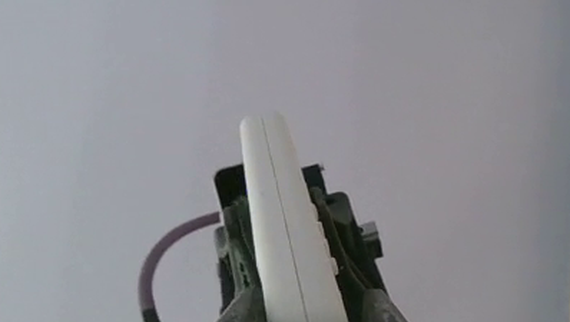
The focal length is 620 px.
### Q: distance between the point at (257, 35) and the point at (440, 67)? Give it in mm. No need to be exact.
About 231 millimeters, straight-line.

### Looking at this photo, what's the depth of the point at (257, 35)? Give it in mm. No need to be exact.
Depth: 770 millimeters.

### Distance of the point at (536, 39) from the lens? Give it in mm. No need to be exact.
791 millimeters, roughly.

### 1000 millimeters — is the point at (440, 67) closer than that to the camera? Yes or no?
yes

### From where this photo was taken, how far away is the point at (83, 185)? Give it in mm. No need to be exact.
Close to 731 millimeters.

